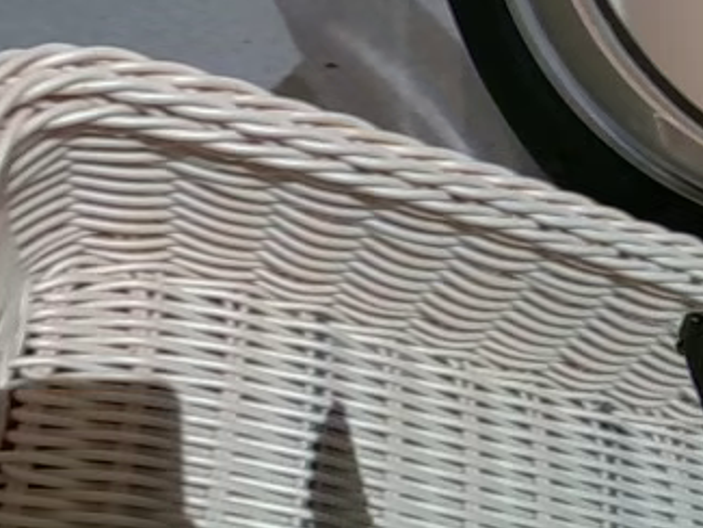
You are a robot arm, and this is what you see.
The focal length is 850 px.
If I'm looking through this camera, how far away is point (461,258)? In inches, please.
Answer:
8.7 in.
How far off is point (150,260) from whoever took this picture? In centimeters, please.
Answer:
Somewhere near 21.5 cm.
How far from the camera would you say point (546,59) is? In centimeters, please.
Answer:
It's 32.2 cm away.
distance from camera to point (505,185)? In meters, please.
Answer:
Around 0.215 m.
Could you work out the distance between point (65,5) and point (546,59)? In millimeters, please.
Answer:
It comes to 429 mm.
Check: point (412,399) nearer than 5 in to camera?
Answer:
no
